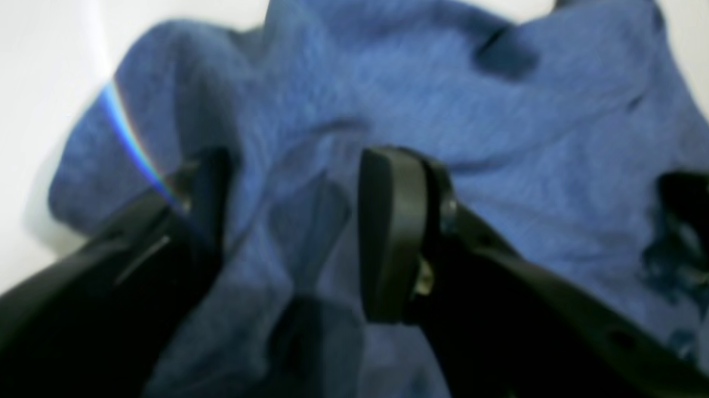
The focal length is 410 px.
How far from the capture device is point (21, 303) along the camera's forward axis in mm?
57

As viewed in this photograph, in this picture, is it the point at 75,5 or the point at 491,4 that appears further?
the point at 491,4

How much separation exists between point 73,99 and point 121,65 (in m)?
0.022

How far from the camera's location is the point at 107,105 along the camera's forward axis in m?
0.144

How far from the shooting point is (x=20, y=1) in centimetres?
14.0

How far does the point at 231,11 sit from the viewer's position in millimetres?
191

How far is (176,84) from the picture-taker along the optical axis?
0.149m

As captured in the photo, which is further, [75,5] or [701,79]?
[701,79]

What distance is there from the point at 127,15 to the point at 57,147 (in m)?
0.065

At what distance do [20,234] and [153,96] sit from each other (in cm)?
6.6

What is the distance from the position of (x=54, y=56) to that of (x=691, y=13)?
31.24 inches

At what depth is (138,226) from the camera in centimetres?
8.0

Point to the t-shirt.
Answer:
[500,119]

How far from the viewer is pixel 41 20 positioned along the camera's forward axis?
0.467ft

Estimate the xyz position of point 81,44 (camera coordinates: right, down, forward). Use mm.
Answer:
(-106, -61, 149)

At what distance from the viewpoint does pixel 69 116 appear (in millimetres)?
141

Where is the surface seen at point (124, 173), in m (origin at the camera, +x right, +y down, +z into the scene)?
(-0.080, -0.009, 0.135)
